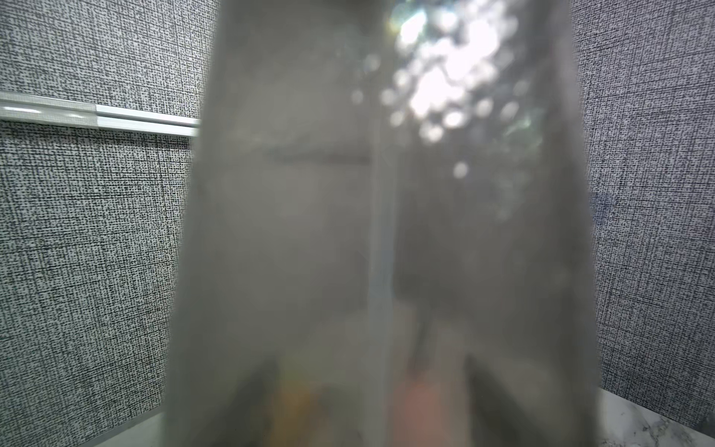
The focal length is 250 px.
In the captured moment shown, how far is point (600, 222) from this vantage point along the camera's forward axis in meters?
0.511

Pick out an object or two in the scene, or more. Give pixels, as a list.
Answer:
- thin pale dip tube (381, 232)

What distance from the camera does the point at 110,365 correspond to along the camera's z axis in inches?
16.25

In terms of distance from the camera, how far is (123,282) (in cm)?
40.8

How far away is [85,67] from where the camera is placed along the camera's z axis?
13.48 inches

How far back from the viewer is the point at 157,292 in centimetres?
44.0

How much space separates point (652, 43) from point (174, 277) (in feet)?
3.130

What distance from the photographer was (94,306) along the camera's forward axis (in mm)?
392

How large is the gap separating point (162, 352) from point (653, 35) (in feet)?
3.399

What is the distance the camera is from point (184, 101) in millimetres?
424

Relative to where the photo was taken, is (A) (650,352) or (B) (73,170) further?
(A) (650,352)

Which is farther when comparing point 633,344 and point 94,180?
point 633,344

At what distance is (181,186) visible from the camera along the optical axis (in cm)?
44.5

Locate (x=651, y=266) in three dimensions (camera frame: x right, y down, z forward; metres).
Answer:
(0.542, 0.068, 0.466)

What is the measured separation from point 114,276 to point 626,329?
94.4cm

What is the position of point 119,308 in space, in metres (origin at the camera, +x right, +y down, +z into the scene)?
(-0.405, 0.126, 0.409)

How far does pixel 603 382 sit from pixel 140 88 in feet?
3.318

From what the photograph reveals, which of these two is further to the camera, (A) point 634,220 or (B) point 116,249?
(A) point 634,220
